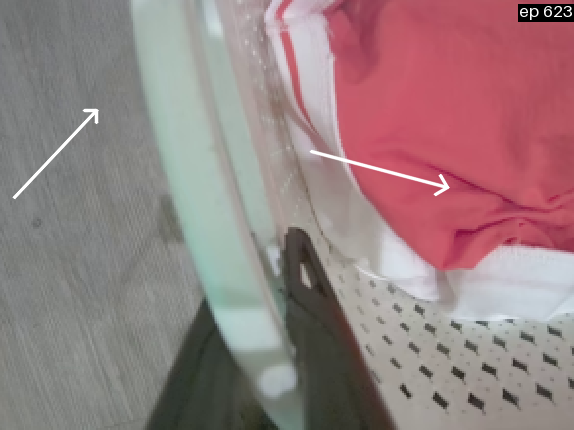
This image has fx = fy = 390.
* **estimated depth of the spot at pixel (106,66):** 0.375 meters
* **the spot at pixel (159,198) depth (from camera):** 0.389 meters
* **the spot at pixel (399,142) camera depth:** 0.164 meters
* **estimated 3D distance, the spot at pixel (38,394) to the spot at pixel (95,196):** 0.226 meters
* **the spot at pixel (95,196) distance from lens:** 0.389 meters
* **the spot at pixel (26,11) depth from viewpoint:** 0.369 meters
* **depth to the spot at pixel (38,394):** 0.413 meters
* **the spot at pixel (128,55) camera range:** 0.374 meters
